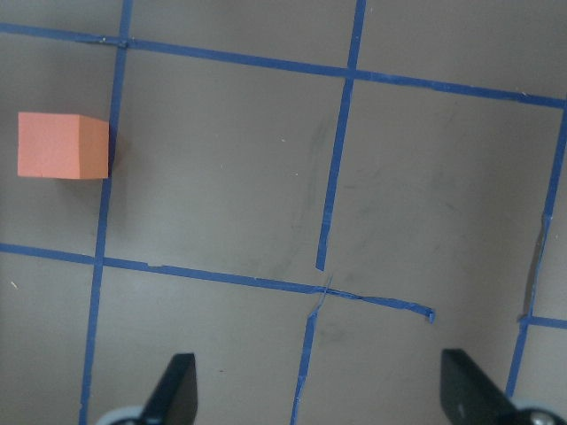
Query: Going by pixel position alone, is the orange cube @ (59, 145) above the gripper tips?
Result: Yes
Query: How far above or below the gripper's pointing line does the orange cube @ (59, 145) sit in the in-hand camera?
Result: 9.8 centimeters up
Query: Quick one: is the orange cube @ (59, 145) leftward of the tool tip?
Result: Yes
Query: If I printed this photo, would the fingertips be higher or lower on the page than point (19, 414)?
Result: Higher
